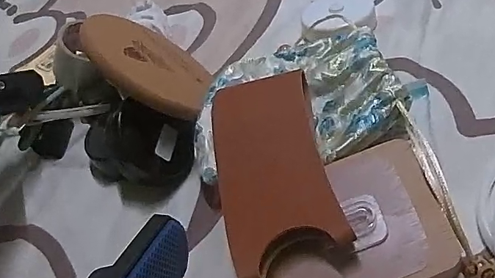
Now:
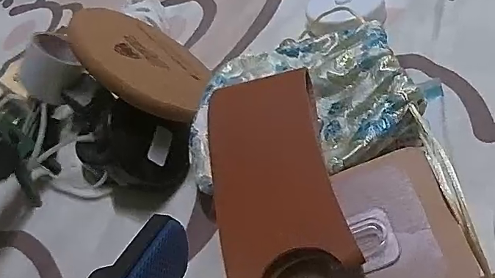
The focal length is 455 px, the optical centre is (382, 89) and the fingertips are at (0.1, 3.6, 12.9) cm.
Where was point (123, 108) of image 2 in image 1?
[132, 106]
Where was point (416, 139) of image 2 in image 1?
[403, 133]
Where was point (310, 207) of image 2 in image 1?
[306, 193]
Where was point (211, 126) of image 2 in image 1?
[215, 123]
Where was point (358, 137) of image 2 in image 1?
[350, 131]
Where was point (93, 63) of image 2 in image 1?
[105, 64]
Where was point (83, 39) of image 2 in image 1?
[94, 42]
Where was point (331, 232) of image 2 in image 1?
[326, 214]
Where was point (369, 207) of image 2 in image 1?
[359, 192]
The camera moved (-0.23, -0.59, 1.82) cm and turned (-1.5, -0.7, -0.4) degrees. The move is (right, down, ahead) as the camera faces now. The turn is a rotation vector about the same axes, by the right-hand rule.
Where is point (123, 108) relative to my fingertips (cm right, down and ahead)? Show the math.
Match in image 1: (132, 106)
Lens distortion: too large to triangulate
Estimated depth ≈ 18.7 cm
Right of the camera ≈ -12.1 cm
Down from the camera ≈ 0.9 cm
From the fingertips = (right, down, depth) − fingertips = (-12.1, 0.9, 18.7) − (0.1, 3.6, 12.9) = (-12.2, -2.7, 5.8) cm
If I closed now, would that point be between the fingertips? no
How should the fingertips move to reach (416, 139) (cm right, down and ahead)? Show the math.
Match in image 1: (403, 133)
Lens distortion: small
With the camera's turn undone = (403, 133) rotated by (1.5, 0.7, 0.4) degrees = (408, 121)
Shift in y = 121 − 139 = -18 px
Pixels from centre = 121 − 89 = 32 px
Depth = (focal length × move down − pixels from centre × move ahead) / shift = (455 × (-0.59) − 32 × 1.82) / (-18) = (-268.45 − 58.24) / (-18) = -326.69 / (-18) = 18.1 cm
Right of the camera = (x − centre x) × depth / focal length = (416 − 382) × 18.1 / 455 = 1.4 cm
Down from the camera = (y − centre y) × depth / focal length = (139 − 89) × 18.1 / 455 = 2.0 cm
From the fingertips = (right, down, depth) − fingertips = (1.4, 2.0, 18.1) − (0.1, 3.6, 12.9) = (1.3, -1.6, 5.2) cm
If I closed now, would that point be between the fingertips? no
